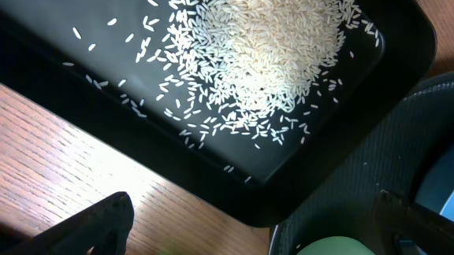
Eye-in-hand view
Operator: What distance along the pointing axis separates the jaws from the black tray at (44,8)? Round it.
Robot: 0.10m
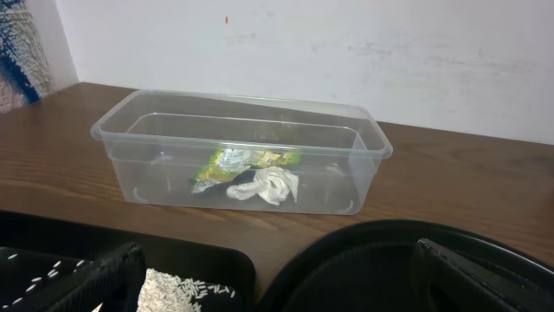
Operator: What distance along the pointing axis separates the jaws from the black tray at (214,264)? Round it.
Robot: 0.11m
